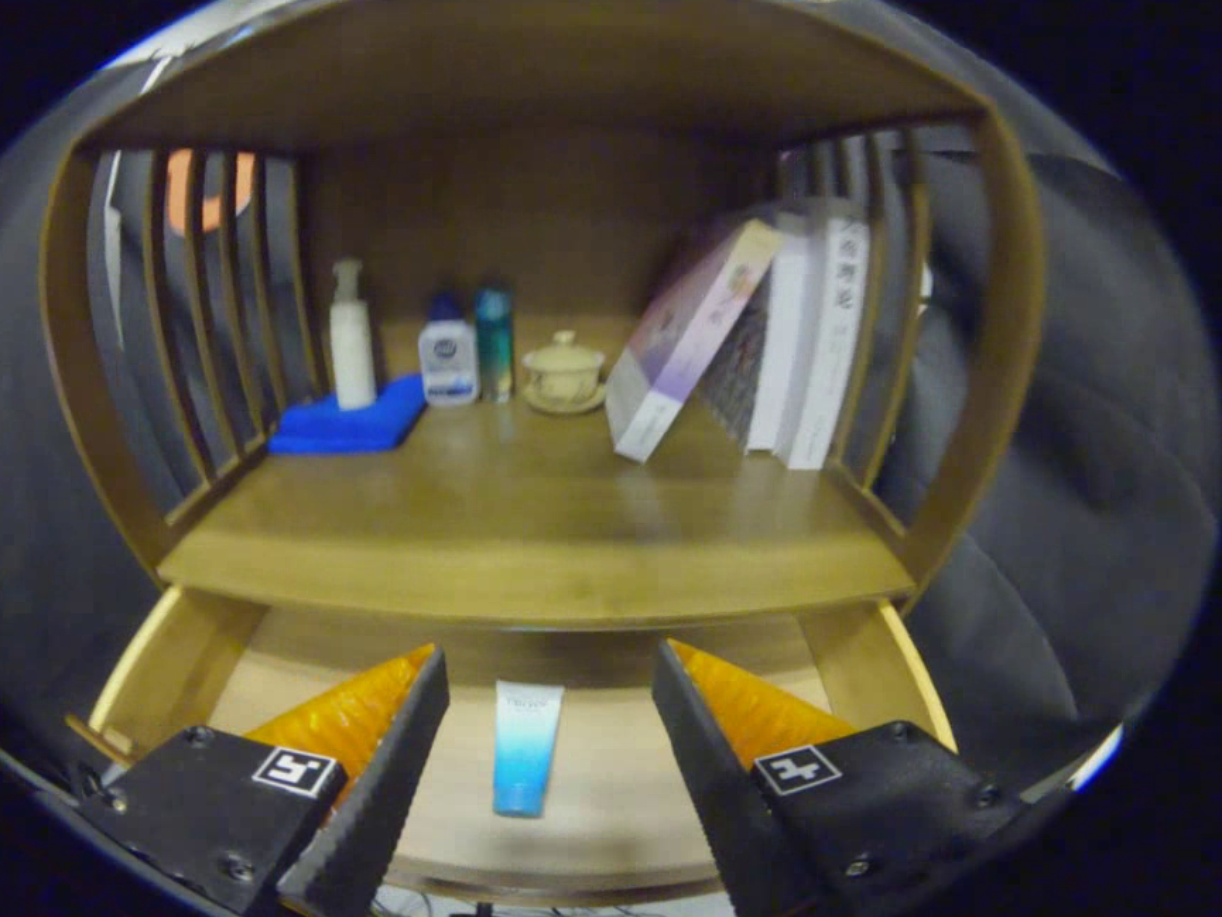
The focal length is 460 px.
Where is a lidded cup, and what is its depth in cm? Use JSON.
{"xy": [562, 373], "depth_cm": 43.3}
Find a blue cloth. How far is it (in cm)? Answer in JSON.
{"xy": [348, 426], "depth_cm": 39.9}
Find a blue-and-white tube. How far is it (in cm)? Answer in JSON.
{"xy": [527, 750], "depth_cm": 23.1}
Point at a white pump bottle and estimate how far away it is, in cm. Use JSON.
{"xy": [352, 335], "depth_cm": 44.6}
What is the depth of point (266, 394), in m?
0.400
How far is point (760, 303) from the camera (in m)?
0.318
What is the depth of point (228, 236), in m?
0.273
